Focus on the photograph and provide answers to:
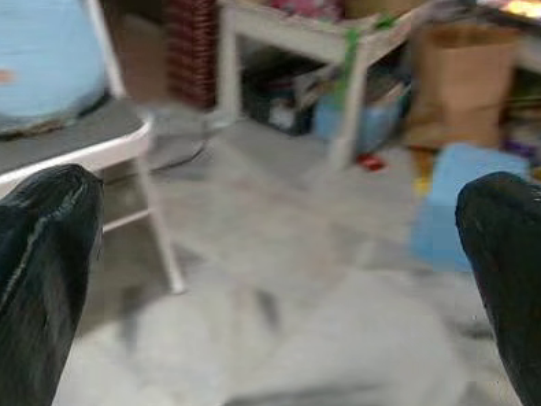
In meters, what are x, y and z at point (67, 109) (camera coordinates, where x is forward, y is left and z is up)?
(0.921, 0.347, 0.160)

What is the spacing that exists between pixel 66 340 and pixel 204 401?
994 mm

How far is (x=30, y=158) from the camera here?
0.863m

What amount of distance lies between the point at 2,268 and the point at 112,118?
37.60 inches

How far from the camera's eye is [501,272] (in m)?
0.090

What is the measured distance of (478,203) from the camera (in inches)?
3.77

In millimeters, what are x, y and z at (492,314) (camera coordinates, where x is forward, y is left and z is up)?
(95, -36, -18)

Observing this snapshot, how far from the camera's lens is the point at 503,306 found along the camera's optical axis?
0.090m

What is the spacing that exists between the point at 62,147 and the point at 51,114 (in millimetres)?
63

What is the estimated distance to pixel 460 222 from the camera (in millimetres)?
104

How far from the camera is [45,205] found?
2.96 inches

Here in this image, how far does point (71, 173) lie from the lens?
90 millimetres

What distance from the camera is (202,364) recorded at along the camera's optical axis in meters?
1.080

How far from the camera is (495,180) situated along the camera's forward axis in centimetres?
9.7

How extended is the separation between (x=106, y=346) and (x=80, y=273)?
1076mm

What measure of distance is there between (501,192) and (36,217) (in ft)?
0.233

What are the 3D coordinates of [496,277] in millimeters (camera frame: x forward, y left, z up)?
(92, -36, -12)
